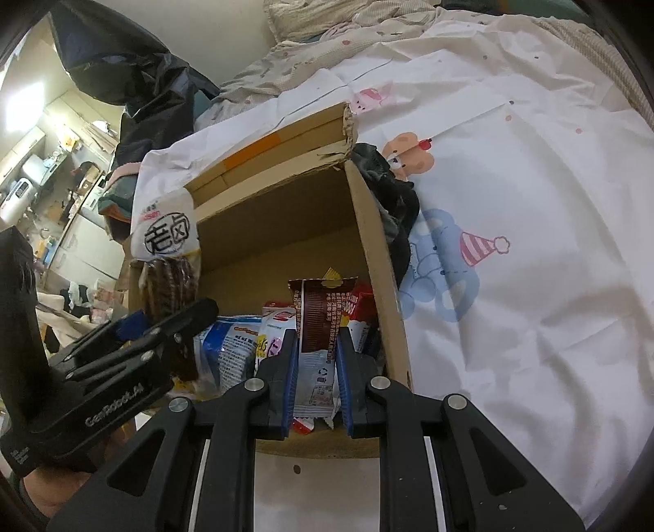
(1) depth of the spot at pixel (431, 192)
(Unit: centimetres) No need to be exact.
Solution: 26 centimetres
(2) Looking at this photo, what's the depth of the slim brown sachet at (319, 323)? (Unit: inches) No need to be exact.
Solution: 5 inches
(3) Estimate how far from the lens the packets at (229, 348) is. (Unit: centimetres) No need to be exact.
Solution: 21 centimetres
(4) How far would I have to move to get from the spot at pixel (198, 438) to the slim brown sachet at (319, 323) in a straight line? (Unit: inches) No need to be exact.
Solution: 3 inches
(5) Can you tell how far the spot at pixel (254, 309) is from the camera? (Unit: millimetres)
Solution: 277 millimetres
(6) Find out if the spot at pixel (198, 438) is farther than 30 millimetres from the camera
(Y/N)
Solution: Y
